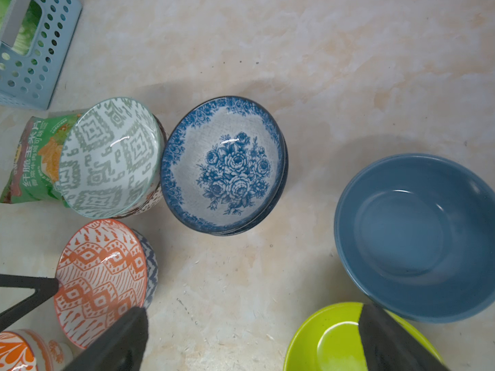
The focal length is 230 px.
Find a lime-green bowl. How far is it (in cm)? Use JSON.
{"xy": [332, 341], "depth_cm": 19.9}
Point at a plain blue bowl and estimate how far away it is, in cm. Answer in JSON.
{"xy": [424, 236], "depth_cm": 19.9}
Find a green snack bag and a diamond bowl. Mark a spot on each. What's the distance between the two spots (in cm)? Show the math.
Green snack bag: at (32, 160), depth ≈ 30.0 cm
Diamond bowl: at (101, 281), depth ≈ 24.4 cm
Offset in the image plane ≈ 17.6 cm
Depth offset = 30.0 - 24.4 = 5.6 cm
Straight-line distance = sqrt(offset in the image plane^2 + depth offset^2) = sqrt(17.6^2 + 5.6^2) = 18.5 cm
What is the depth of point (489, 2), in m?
0.23
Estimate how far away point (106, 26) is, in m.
0.38
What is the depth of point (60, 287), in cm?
24.2
